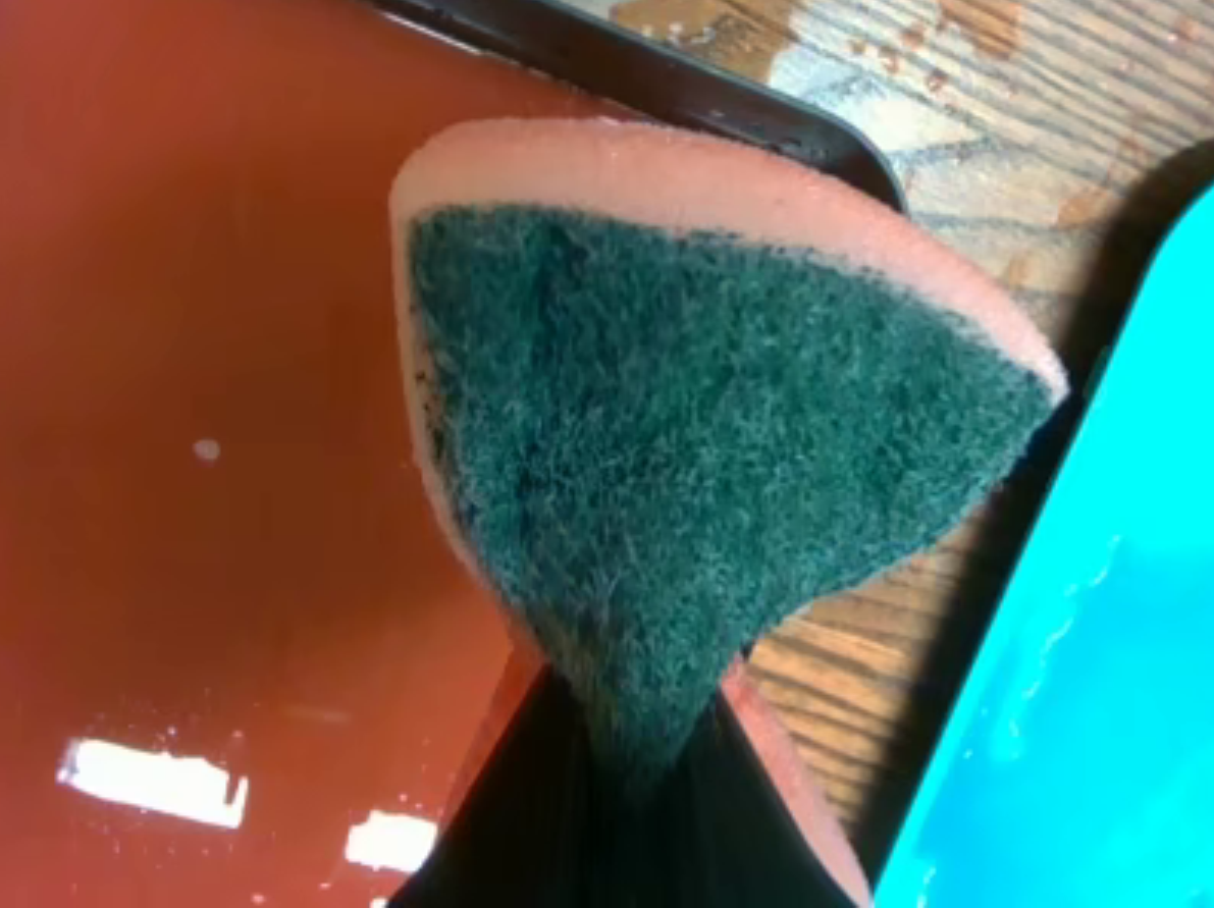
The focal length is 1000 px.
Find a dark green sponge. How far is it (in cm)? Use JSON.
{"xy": [729, 420], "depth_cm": 7.5}
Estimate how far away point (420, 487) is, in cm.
21.2
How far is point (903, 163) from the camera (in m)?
0.220
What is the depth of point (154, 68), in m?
0.188
